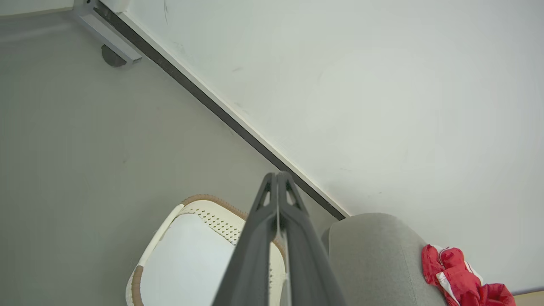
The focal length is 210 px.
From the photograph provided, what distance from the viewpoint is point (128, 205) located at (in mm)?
450

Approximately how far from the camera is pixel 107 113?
20.26 inches

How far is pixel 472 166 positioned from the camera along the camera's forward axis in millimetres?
726

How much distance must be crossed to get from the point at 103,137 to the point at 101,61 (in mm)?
256

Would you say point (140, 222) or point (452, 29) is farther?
point (452, 29)

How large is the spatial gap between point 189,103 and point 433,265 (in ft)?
2.88

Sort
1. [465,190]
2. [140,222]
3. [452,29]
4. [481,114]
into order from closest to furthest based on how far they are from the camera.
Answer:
1. [140,222]
2. [452,29]
3. [481,114]
4. [465,190]

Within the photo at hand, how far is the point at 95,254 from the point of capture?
372 mm

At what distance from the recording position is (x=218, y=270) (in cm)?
46.4

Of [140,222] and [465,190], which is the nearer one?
[140,222]

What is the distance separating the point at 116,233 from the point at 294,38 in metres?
0.66

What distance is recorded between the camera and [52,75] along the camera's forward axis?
46.3 cm

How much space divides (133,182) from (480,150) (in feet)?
3.49

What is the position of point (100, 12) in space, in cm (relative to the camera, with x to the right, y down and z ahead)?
(-53.2, -46.4, 60.5)

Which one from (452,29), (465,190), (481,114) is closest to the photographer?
(452,29)

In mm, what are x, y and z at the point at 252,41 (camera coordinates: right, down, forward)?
(-60, -363, 619)

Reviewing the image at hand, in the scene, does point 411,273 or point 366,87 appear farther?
point 366,87

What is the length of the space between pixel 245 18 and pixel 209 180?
0.48m

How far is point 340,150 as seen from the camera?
0.80m

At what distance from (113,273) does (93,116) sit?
0.36m

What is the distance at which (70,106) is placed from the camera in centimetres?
46.1

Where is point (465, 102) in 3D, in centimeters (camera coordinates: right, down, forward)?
(58.2, -18.1, 60.5)

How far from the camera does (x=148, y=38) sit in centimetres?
65.6
